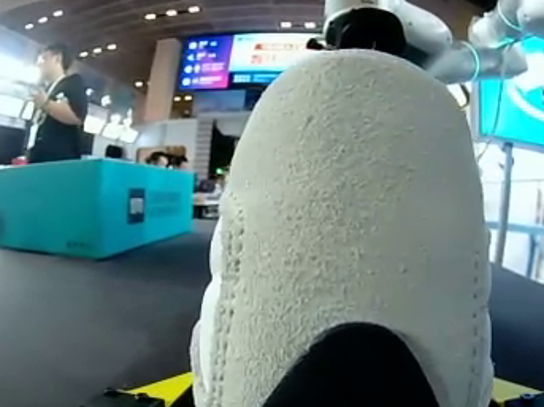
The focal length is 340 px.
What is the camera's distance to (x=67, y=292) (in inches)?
11.27

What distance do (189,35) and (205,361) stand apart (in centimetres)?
837.5

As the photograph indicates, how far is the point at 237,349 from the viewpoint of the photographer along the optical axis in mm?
58

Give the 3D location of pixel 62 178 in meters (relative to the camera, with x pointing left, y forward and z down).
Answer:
(0.318, 0.435, -0.048)

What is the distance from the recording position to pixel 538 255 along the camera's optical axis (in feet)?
7.851

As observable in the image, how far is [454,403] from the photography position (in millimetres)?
49

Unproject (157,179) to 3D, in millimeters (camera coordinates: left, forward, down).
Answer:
(215, 605, -48)

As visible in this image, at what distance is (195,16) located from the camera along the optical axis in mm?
6735

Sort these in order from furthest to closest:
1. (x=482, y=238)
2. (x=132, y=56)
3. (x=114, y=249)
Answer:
(x=132, y=56)
(x=114, y=249)
(x=482, y=238)

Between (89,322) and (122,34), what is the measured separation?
8.346m

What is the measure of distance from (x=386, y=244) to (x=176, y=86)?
7561 millimetres

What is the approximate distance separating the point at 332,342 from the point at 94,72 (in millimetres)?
8485

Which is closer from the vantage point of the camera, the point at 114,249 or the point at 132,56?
the point at 114,249

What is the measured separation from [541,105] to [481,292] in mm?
1726

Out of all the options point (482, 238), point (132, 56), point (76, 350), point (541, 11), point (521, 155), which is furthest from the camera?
point (132, 56)

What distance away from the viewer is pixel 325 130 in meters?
0.057

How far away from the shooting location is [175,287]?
0.331 meters

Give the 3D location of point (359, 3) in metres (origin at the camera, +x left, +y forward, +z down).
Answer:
(-0.096, 0.365, -0.259)

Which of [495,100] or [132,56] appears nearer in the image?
[495,100]

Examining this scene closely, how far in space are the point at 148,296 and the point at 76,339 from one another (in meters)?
0.108

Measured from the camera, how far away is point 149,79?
678.4 centimetres

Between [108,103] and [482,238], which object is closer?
[482,238]

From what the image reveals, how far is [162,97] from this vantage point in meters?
6.730
